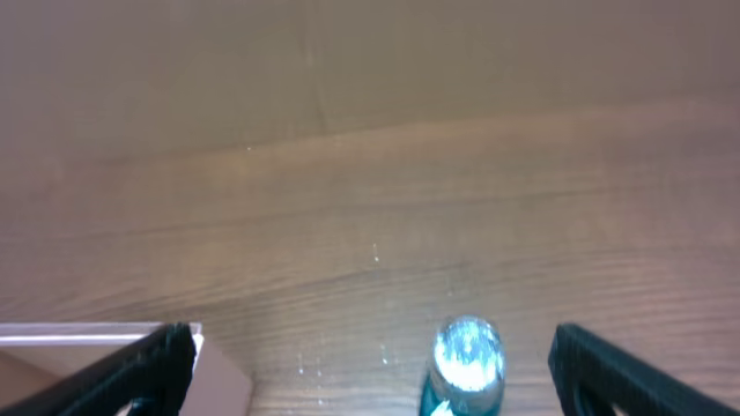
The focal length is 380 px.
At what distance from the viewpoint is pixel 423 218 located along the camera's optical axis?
1.423 ft

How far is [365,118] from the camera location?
560 mm

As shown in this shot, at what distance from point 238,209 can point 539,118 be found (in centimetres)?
43.1

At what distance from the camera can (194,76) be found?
1.665 feet

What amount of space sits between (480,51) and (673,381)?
1.598ft

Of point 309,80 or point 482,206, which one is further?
point 309,80

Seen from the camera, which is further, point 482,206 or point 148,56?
point 148,56

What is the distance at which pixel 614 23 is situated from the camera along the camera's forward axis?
454 millimetres

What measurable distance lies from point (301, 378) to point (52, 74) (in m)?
0.52

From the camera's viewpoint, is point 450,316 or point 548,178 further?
point 548,178

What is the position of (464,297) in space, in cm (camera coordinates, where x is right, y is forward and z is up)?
(9.4, 36.2, -8.8)

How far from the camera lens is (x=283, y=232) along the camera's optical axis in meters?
0.45

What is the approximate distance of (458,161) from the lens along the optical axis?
1.607 ft

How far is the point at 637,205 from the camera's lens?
0.40 m

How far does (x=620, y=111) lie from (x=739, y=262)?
24.6 cm

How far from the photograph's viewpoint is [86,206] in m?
0.54

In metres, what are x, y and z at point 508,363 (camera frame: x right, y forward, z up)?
(0.120, 0.316, -0.133)

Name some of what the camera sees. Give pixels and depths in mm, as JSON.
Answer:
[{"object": "blue bottle", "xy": [470, 358], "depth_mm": 156}]
